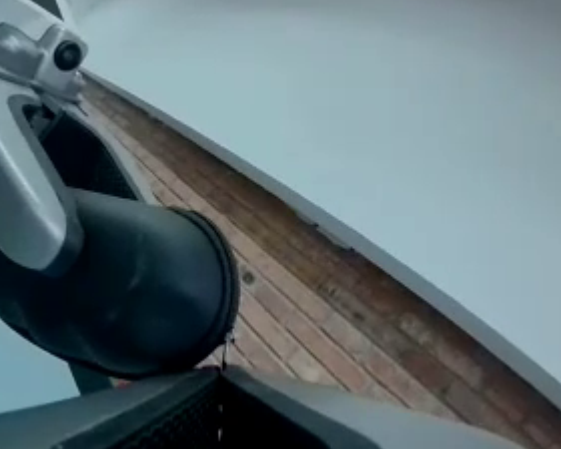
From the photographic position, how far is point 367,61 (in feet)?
3.526

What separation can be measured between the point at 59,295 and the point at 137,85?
1688mm

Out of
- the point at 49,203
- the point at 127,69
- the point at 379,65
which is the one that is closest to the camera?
the point at 49,203

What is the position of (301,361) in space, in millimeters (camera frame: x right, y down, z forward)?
(55, 314, 668)

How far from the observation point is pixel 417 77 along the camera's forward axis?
0.969 m

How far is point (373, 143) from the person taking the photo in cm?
84.6

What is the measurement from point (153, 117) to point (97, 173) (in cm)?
143.5

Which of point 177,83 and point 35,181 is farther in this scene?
point 177,83

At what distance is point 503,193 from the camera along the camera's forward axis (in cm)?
67.3

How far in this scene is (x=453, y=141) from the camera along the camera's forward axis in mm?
791

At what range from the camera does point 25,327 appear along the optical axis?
0.277 ft

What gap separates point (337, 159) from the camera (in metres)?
0.841

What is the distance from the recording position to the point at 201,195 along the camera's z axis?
3.330 ft

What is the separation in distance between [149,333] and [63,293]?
1.34 inches

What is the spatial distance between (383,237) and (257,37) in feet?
4.027

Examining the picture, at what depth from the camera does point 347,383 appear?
62.5 cm

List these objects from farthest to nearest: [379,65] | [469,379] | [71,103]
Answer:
[379,65] > [469,379] > [71,103]

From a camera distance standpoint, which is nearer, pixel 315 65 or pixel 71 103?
pixel 71 103

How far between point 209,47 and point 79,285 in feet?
5.529

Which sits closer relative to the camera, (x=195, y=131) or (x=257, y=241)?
(x=257, y=241)

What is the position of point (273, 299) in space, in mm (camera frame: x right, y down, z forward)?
(-15, 192, 764)

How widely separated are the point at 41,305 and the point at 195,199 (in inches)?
37.73

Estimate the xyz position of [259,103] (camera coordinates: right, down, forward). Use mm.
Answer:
(-68, -445, 1072)
